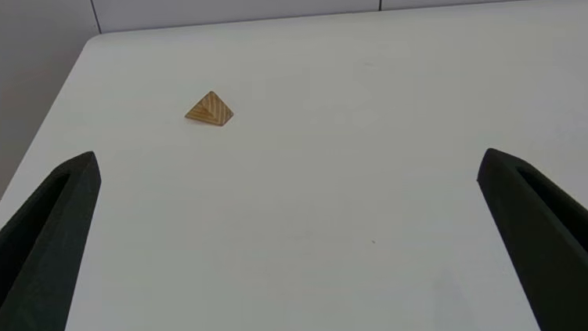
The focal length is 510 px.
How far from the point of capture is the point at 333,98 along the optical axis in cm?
55.4

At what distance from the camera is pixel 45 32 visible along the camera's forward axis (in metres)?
0.716

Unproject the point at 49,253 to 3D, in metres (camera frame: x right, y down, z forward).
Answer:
(-0.043, 0.015, 0.084)

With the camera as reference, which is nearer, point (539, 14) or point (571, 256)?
point (571, 256)

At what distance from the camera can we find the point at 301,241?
0.392 meters

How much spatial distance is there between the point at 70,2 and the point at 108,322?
1.721 feet

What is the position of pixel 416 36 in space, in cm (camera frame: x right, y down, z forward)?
(15.6, -16.5, 66.9)

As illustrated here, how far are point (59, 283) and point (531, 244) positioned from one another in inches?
3.60

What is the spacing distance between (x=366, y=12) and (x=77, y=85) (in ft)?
1.334

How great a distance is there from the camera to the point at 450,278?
363 mm

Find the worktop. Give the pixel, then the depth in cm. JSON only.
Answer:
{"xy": [299, 306], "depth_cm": 34.6}

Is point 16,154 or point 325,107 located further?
point 16,154

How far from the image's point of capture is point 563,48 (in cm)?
63.2

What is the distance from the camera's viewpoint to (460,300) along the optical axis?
1.143 feet

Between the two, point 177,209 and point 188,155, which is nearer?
point 177,209

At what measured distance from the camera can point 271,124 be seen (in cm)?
51.9

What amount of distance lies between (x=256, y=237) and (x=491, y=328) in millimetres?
178

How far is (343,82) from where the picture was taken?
581mm
